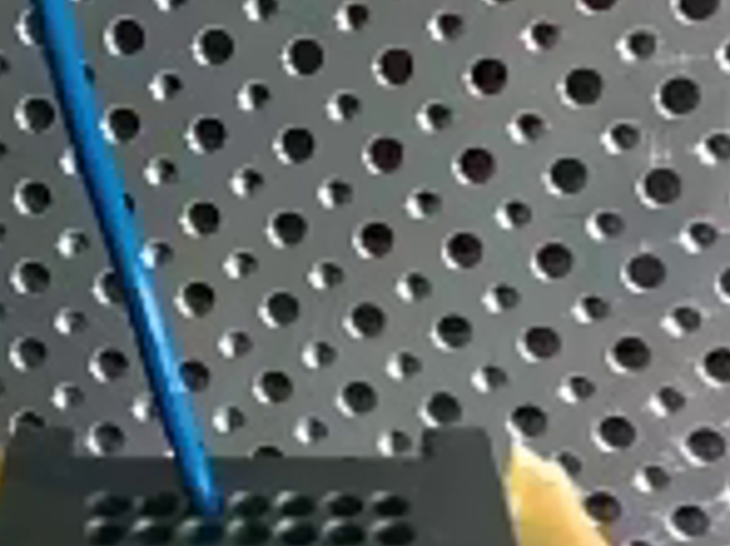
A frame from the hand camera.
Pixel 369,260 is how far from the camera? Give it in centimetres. Maybe 34.3 centimetres.
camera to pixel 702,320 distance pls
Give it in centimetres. Looks like 34.3 centimetres.
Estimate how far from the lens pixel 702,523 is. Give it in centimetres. About 36.3 centimetres.
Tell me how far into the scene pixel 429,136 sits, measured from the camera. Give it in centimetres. 33.3 centimetres, roughly.
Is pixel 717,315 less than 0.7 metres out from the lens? Yes
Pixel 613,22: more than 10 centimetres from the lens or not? Yes
